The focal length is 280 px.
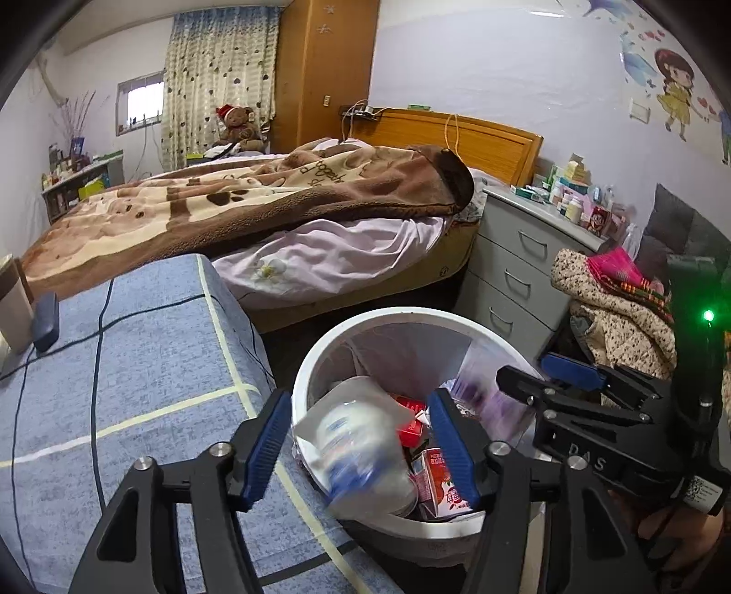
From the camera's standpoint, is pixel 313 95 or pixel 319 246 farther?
pixel 313 95

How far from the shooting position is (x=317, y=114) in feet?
5.209

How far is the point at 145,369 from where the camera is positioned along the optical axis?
21.4cm

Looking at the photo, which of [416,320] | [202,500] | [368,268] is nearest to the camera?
[202,500]

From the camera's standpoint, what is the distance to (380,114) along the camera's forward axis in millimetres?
1500

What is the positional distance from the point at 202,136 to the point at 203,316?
251.7 cm

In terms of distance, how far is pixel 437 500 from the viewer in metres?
0.210

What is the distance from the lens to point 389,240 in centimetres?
67.3

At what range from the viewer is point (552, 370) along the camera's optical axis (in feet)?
0.603

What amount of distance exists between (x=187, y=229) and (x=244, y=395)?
55.2cm

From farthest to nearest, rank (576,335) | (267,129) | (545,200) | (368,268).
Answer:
(267,129) → (545,200) → (368,268) → (576,335)

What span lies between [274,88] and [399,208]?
2223mm

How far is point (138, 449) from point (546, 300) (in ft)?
2.993

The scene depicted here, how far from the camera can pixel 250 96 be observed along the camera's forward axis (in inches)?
69.03

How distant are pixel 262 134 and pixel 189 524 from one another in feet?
9.025

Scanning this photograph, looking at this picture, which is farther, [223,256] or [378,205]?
[378,205]

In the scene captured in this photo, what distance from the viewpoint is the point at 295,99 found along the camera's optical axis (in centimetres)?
152.7

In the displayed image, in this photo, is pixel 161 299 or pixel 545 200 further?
pixel 545 200

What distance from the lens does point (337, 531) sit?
14.5 cm

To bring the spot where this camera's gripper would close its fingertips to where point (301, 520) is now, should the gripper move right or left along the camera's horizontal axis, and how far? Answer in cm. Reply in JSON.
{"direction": "left", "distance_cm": 3.9}

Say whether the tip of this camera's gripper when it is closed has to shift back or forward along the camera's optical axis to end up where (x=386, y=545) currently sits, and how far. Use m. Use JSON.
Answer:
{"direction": "forward", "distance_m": 0.037}

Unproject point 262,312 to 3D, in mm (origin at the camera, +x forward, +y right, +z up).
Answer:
(572, -212, 16)

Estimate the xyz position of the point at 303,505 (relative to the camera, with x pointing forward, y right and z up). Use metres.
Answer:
(0.154, -0.039, -0.123)

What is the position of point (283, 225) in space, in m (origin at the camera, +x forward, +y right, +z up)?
(0.579, -0.175, 0.209)

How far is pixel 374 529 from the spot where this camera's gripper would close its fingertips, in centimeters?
10.7

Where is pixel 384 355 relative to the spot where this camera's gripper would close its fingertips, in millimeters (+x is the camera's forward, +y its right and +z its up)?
(197, 25, -7)

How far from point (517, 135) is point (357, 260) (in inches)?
37.65
